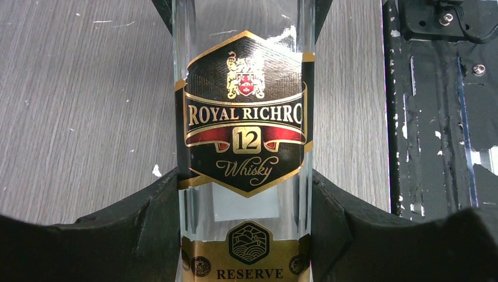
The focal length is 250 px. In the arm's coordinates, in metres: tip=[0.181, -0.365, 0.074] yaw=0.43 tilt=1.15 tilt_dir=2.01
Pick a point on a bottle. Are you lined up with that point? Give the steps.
Bottle: at (244, 40)
Where the gripper would land if it went straight down: (244, 173)
Error right in the image: about 0.000 m
Error up in the image: about 0.046 m
Image right, in the arm's axes = (cos(yaw), sin(yaw)) = (cos(0.43), sin(0.43)) = (0.909, 0.417)
Image up, in the arm's axes = (-sin(yaw), cos(yaw)) = (-0.417, 0.909)
Move = error right * image right + error up * image up = 0.000 * (0.909, 0.417) + 0.046 * (-0.417, 0.909) = (-0.019, 0.042) m
New position = tip + move = (0.181, -0.365) + (-0.019, 0.042) = (0.162, -0.323) m
Distance to move = sqrt((-0.019)^2 + 0.042^2) = 0.046 m
Lined up (within 0.02 m)? 0.046 >= 0.02, so no
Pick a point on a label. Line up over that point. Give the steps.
Label: at (244, 93)
Where the gripper would land if it went straight down: (244, 173)
Error right in the image: about 0.000 m
Error up in the image: about 0.025 m
Image right, in the arm's axes = (cos(yaw), sin(yaw)) = (cos(0.43), sin(0.43)) = (0.909, 0.417)
Image up, in the arm's axes = (-sin(yaw), cos(yaw)) = (-0.417, 0.909)
Move = error right * image right + error up * image up = 0.000 * (0.909, 0.417) + 0.025 * (-0.417, 0.909) = (-0.010, 0.023) m
New position = tip + move = (0.181, -0.365) + (-0.010, 0.023) = (0.171, -0.342) m
Distance to move = sqrt((-0.010)^2 + 0.023^2) = 0.025 m
Lined up before the move (within 0.02 m)? 0.025 >= 0.02, so no
